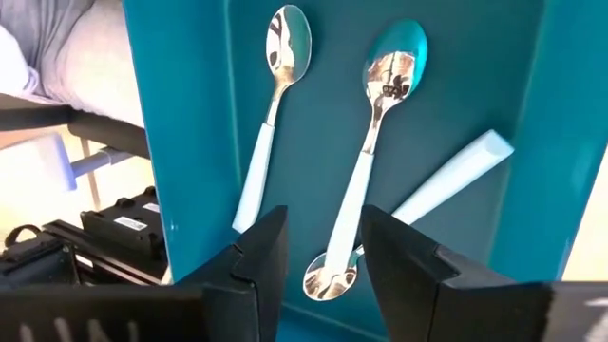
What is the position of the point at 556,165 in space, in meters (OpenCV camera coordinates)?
(0.097, -0.002, 0.116)

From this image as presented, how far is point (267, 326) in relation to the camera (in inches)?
2.77

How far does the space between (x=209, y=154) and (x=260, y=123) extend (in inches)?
1.57

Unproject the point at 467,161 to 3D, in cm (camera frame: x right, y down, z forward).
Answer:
(8.0, -0.4, 14.9)

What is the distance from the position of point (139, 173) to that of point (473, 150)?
4.897ft

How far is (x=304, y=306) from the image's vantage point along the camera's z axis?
24.2 cm

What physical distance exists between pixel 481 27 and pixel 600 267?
0.129m

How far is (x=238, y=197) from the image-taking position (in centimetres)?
23.8

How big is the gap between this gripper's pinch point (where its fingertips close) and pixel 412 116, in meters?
0.088

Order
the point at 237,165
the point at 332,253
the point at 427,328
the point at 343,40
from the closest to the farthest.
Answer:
1. the point at 427,328
2. the point at 343,40
3. the point at 332,253
4. the point at 237,165

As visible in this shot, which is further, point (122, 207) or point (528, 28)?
point (122, 207)

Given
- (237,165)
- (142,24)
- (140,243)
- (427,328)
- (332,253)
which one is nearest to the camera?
(427,328)

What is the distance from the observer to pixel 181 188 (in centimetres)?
18.7

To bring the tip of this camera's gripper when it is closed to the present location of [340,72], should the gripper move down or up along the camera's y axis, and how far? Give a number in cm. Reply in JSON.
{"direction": "up", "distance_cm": 7.4}

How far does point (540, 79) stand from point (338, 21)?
0.100 meters

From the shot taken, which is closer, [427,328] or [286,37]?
[427,328]

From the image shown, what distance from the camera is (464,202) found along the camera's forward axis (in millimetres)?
167

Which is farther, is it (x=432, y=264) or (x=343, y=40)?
(x=343, y=40)

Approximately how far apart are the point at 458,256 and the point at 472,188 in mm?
108

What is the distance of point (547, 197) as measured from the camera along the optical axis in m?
0.120

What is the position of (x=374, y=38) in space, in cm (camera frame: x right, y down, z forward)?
(3.8, -6.9, 16.2)

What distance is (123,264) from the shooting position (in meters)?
0.318

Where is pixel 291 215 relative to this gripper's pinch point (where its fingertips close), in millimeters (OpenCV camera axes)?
(-18, 14, 112)

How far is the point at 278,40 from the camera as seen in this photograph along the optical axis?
173 mm

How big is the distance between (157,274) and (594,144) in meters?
0.329

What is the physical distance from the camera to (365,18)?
16.1 centimetres

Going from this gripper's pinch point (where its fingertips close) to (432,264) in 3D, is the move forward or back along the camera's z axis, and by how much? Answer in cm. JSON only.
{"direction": "back", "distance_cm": 4.3}
